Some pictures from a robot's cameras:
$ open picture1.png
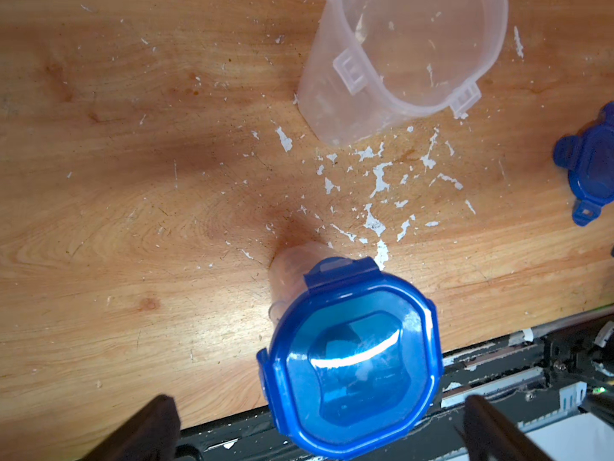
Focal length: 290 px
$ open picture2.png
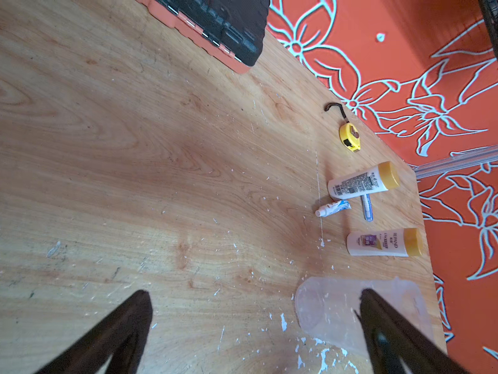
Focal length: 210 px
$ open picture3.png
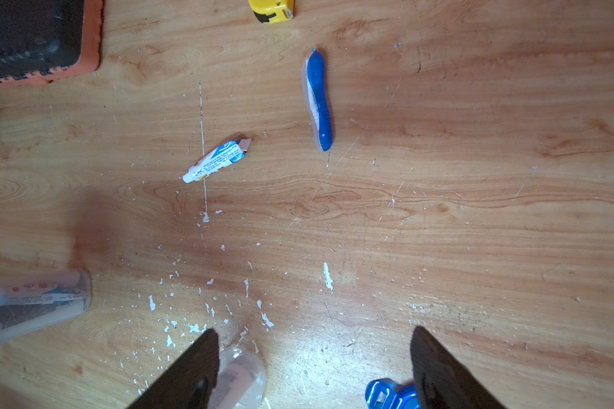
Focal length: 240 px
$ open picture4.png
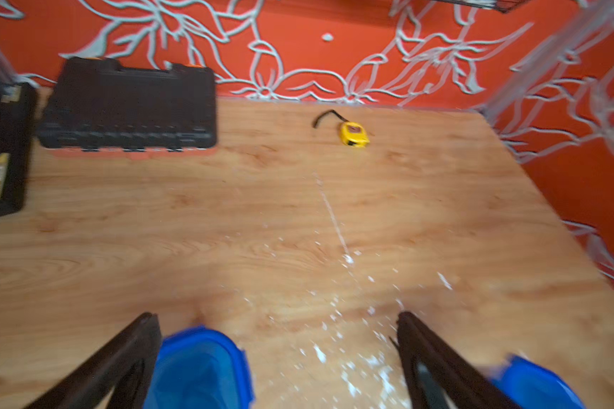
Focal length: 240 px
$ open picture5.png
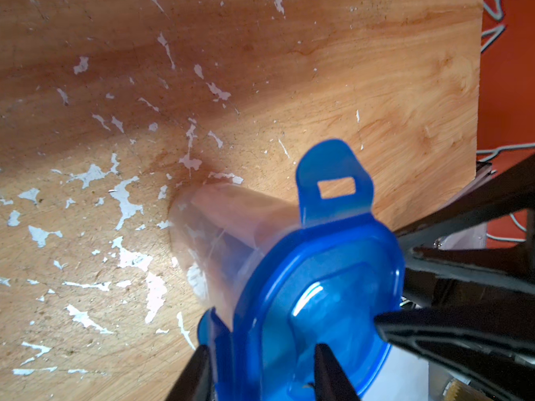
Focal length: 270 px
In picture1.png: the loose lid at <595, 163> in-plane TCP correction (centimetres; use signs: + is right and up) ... +31.0, +2.1
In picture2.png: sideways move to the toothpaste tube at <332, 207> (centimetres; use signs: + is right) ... +14.2
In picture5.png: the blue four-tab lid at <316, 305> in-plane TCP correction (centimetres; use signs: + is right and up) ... +2.0, +1.0
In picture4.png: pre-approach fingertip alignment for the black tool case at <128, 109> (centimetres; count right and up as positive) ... -25.3, +1.9
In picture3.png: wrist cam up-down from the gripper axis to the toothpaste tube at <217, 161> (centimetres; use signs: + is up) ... +0.4
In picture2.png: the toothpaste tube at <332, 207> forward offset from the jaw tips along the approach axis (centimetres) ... 25.9
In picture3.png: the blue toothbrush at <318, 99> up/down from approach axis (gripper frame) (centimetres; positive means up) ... +6.9
